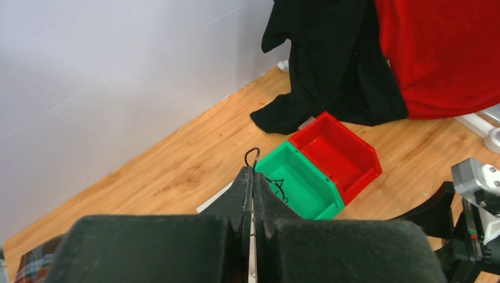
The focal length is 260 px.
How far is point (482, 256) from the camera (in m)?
0.26
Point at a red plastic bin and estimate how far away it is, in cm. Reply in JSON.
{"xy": [342, 155], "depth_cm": 61.1}
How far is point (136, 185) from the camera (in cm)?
62.6
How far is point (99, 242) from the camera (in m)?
0.03
